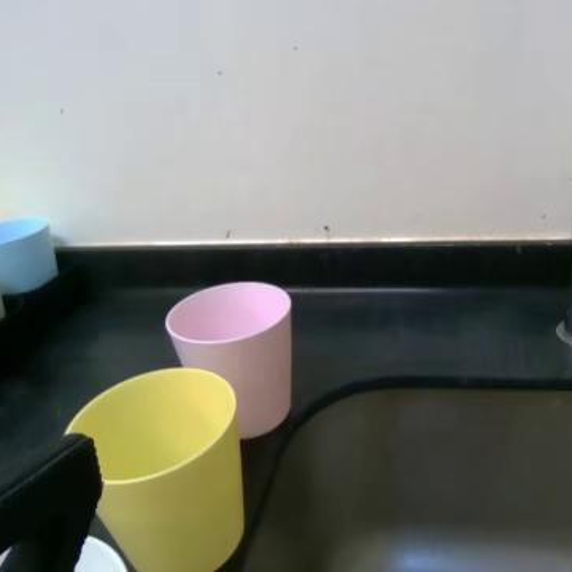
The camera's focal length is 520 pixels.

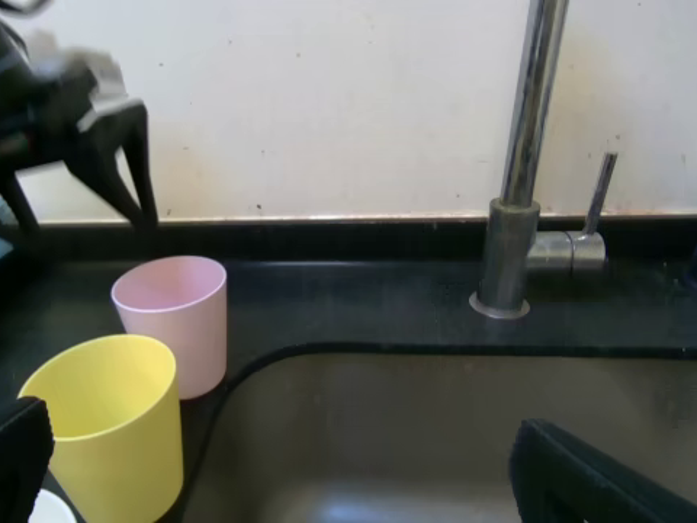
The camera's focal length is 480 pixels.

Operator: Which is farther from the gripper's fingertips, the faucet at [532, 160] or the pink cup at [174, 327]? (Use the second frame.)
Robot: the faucet
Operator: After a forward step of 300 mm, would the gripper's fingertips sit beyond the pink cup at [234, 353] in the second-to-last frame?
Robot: yes
